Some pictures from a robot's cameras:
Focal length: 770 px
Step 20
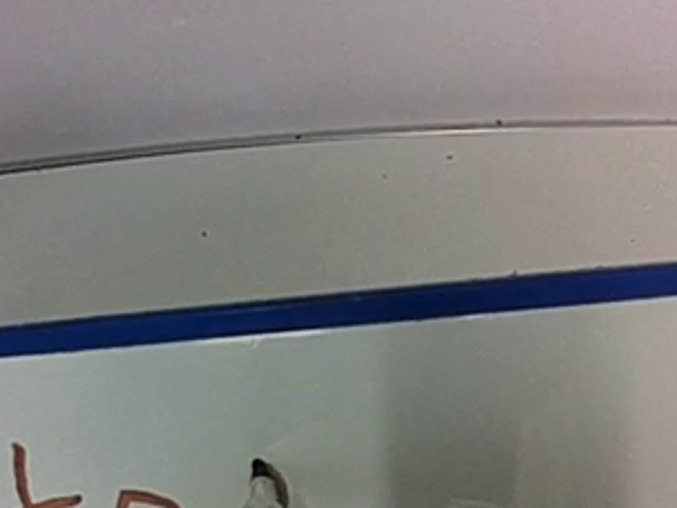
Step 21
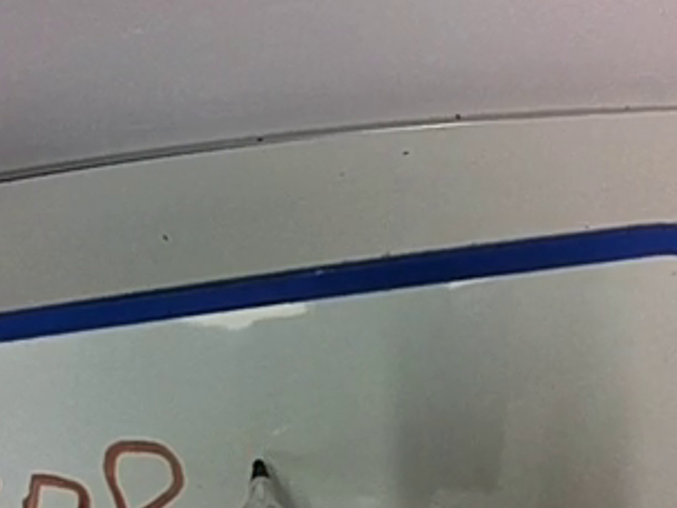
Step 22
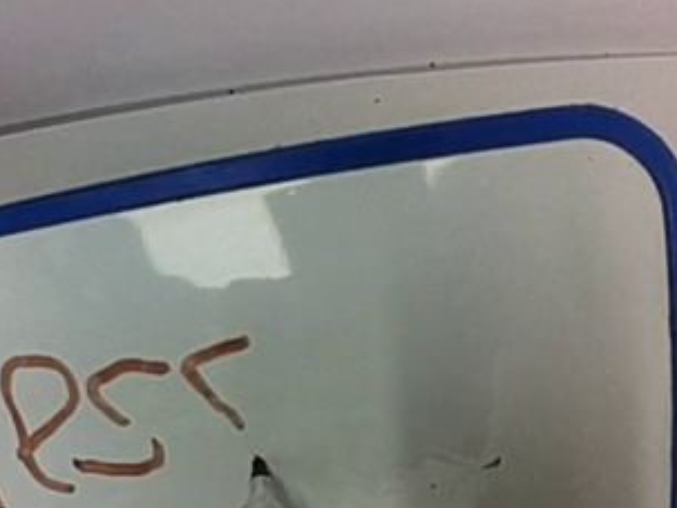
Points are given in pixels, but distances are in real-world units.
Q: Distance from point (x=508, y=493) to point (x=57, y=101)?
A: 56.4 cm.
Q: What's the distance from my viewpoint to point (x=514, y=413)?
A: 13.8 cm.
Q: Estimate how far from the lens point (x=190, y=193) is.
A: 12.9 cm.
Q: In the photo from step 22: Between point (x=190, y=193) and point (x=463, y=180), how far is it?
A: 4.6 cm.
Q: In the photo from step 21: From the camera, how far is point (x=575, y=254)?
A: 14.0 cm.
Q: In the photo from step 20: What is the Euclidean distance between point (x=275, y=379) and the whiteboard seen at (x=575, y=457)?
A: 5.9 cm.
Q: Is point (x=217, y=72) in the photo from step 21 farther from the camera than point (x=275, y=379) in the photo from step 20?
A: Yes.
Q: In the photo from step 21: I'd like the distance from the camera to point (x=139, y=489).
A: 15.0 cm.
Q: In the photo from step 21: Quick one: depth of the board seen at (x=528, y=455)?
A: 14.5 cm.
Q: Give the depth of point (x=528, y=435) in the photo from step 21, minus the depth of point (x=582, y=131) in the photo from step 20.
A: -37.8 cm.
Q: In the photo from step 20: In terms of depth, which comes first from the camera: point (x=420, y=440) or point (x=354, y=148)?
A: Point (x=420, y=440).
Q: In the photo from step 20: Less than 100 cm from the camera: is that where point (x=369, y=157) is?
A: Yes.
